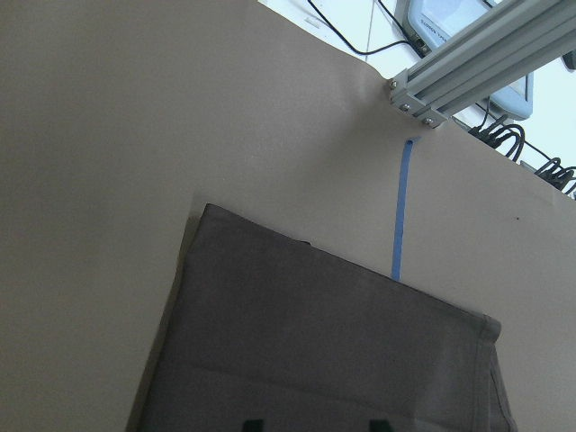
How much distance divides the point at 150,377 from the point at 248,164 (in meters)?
0.17

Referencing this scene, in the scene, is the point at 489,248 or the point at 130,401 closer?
the point at 130,401

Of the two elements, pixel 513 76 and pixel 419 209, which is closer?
pixel 513 76

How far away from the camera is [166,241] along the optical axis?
0.932 ft

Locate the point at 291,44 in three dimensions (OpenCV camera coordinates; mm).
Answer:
(2, -161, 387)

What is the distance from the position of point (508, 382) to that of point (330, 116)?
12.55 inches

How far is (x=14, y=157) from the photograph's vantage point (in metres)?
0.25

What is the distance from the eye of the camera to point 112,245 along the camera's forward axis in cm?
26.6

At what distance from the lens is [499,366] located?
0.42 meters

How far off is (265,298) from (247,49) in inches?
8.34

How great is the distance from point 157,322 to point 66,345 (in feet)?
0.17

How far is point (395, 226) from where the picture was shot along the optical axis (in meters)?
0.40

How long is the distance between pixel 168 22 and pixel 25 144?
14.6 cm

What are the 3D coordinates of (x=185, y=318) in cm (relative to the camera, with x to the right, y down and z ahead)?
(-6.8, 6.6, 27.7)

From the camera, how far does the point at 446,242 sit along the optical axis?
0.43m

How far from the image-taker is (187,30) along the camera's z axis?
335 mm

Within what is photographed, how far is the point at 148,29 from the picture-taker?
12.50 inches

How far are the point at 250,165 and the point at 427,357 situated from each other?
23.1cm

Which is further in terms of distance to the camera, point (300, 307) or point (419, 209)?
point (419, 209)

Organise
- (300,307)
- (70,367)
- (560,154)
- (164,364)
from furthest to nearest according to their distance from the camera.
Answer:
(560,154) → (300,307) → (164,364) → (70,367)

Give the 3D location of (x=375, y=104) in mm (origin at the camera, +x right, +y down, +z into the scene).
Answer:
(88, -114, 422)

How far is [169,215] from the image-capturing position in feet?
0.95

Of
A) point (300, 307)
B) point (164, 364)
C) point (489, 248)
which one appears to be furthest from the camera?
point (489, 248)
